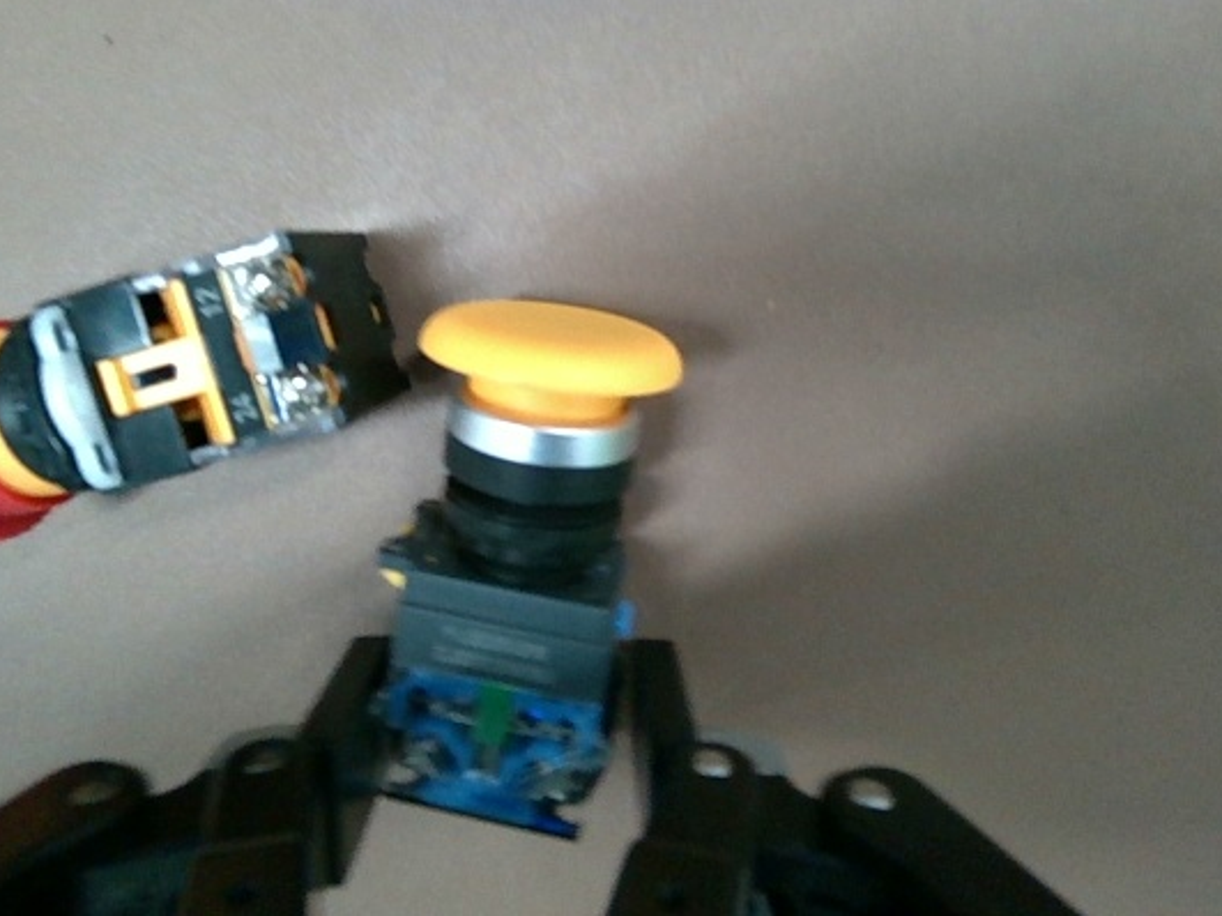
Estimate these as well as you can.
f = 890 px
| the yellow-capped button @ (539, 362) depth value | 11.8 cm |
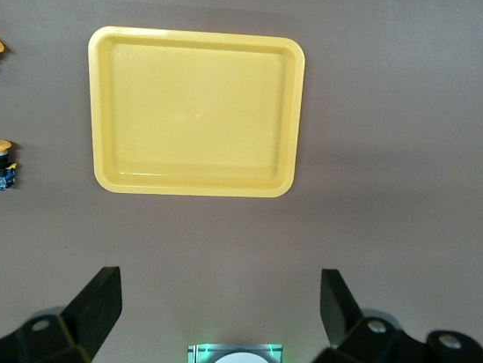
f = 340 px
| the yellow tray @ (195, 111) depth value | 57.2 cm |
